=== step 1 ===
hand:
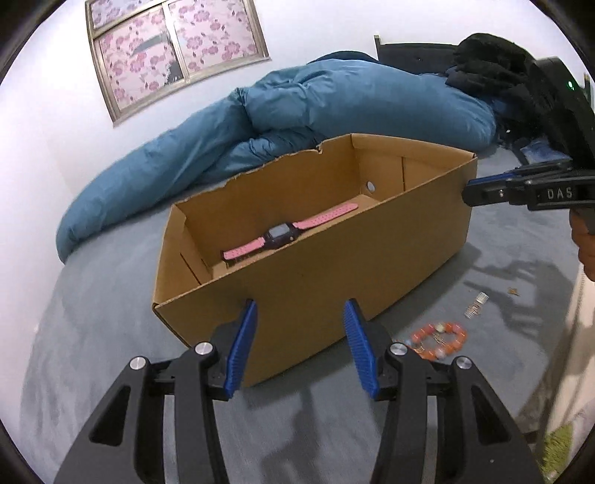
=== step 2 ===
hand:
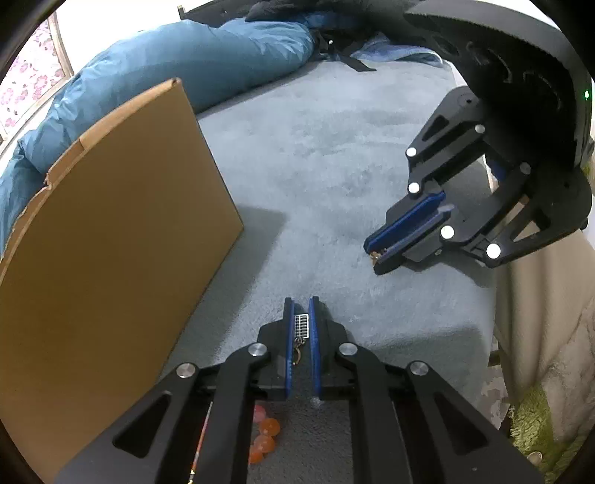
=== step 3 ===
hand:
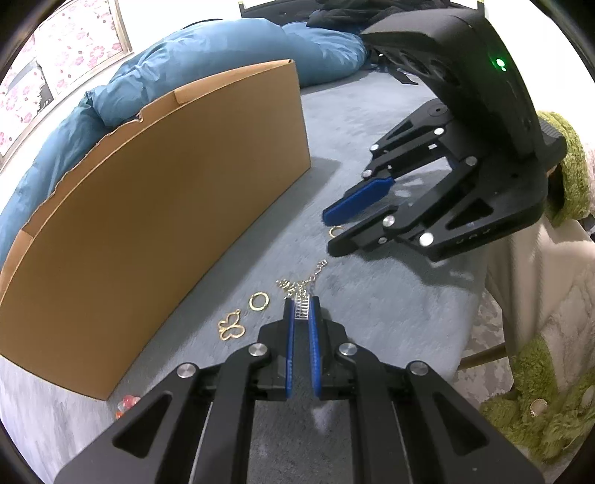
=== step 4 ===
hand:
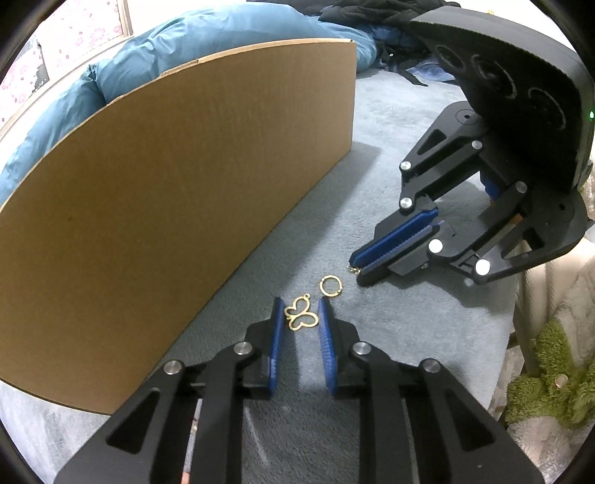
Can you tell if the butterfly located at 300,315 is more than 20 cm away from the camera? no
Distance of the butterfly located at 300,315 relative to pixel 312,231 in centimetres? 5.7 cm
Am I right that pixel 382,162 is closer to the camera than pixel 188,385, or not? no
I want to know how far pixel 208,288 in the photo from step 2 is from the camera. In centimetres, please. 13.7 cm
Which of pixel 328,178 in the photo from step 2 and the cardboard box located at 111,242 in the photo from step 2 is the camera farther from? pixel 328,178 in the photo from step 2
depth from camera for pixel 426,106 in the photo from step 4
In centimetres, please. 30.8 cm
